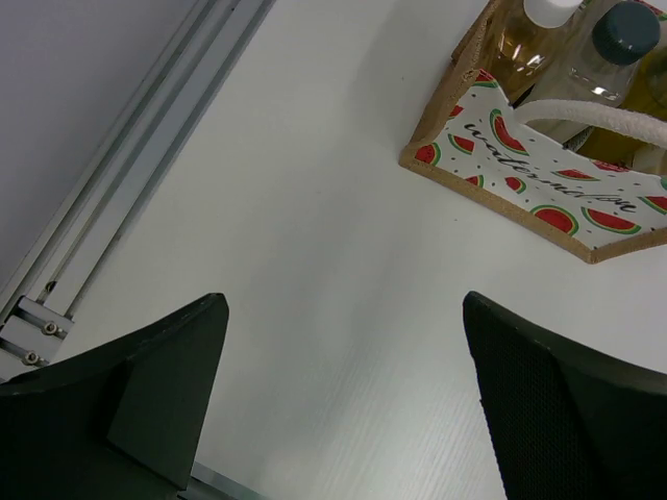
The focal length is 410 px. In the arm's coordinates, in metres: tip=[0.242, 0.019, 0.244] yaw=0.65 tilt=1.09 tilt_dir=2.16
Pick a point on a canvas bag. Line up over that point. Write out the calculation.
Canvas bag: at (600, 210)
Going straight down, the gripper lands at: (315, 324)
Gap right in the picture ≈ 0.229 m
Gap up in the picture ≈ 0.091 m
Picture right, in the arm's axes = (cos(yaw), sin(yaw)) = (cos(0.65), sin(0.65)) = (0.796, 0.605)
Picture up, in the arm's axes = (-sin(yaw), cos(yaw)) = (-0.605, 0.796)
Move = gap right * picture right + gap up * picture up = 0.229 * (0.796, 0.605) + 0.091 * (-0.605, 0.796) = (0.127, 0.211) m
Target = tip + move = (0.242, 0.019) + (0.127, 0.211) = (0.369, 0.230) m
Distance to move = sqrt(0.127^2 + 0.211^2) = 0.246 m
Lined up to begin with (within 0.02 m)? 0.246 >= 0.02, so no
